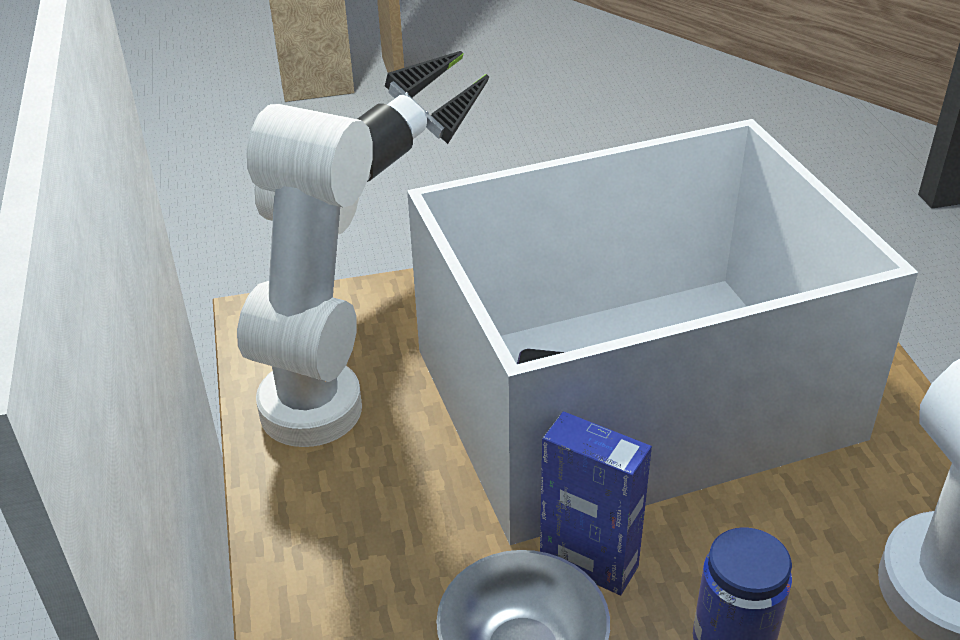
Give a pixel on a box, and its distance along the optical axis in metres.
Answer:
[594, 499], 0.960 metres

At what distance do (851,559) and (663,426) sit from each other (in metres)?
0.218

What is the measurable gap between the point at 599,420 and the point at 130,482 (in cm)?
41.0

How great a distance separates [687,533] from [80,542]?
0.626 metres

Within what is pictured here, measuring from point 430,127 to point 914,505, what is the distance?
69.9 centimetres

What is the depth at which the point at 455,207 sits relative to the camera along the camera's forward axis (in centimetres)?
116.6

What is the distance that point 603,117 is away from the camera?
3440mm

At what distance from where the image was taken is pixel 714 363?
3.299ft

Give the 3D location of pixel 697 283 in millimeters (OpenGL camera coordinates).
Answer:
(264, 44, -1357)

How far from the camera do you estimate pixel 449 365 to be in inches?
45.08

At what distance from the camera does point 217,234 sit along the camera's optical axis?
3006 millimetres

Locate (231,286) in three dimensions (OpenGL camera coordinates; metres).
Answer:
(-0.630, 0.085, -2.829)

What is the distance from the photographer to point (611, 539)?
0.980 m

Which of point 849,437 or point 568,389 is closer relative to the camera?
point 568,389

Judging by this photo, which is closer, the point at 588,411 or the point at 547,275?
the point at 588,411

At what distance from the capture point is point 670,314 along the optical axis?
1323 millimetres

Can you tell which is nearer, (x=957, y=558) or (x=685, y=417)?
(x=957, y=558)

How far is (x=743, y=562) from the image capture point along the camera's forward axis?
90.3cm
